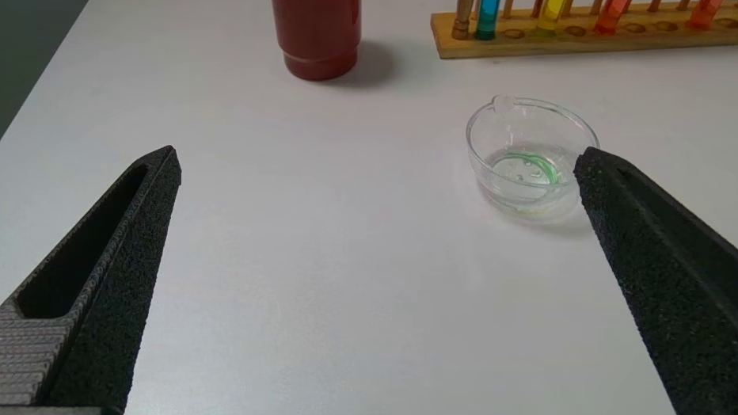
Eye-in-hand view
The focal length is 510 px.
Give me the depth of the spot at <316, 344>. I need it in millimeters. 300mm
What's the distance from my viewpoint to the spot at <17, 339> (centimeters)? 7.0cm
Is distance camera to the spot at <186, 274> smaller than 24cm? no
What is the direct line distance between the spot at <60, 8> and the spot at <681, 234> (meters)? 0.773m
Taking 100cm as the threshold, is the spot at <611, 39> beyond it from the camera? no
